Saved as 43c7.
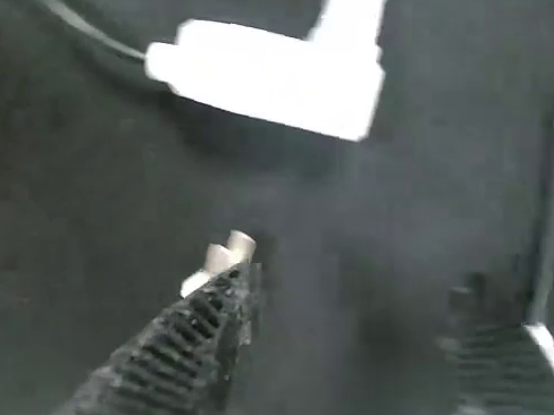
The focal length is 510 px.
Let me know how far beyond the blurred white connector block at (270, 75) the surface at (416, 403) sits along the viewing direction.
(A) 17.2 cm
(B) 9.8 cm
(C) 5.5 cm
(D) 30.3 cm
(C)
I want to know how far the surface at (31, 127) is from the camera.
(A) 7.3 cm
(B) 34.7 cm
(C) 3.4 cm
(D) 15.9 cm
(D)
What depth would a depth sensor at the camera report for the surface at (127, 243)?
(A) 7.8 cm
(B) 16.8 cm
(B)
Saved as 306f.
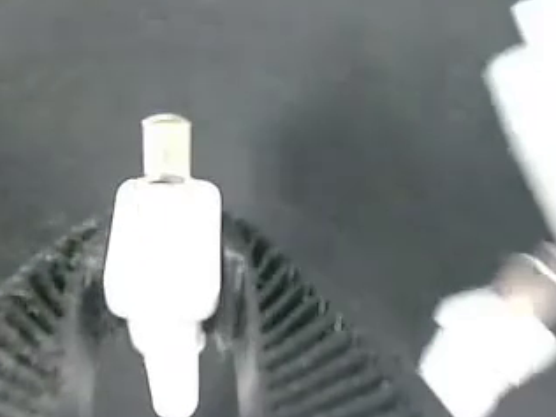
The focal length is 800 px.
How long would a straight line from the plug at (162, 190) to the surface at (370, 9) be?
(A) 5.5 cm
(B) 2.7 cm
(A)
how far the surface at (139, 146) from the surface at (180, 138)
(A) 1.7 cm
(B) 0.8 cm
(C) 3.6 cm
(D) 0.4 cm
(C)
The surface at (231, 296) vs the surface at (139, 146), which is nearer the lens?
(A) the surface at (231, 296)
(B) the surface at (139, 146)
(A)
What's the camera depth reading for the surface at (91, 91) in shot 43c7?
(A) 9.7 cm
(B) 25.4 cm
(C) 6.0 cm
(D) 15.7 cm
(D)
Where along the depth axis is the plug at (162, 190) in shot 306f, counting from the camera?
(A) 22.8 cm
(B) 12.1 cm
(B)
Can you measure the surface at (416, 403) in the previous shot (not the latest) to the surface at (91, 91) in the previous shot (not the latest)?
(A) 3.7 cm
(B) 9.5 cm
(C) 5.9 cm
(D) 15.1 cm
(D)
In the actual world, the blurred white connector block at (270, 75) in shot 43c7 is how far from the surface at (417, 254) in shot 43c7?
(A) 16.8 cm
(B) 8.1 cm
(B)
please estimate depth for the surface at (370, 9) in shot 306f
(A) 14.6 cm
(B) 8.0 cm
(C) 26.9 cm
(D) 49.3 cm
(A)
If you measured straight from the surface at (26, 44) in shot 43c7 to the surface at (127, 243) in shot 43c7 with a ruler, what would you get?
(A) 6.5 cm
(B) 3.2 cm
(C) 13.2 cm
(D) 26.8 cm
(A)
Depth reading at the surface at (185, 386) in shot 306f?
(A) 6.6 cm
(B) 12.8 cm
(B)
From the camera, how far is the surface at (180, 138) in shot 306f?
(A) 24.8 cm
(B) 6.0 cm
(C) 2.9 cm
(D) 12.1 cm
(D)
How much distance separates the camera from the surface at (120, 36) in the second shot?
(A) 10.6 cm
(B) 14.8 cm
(B)
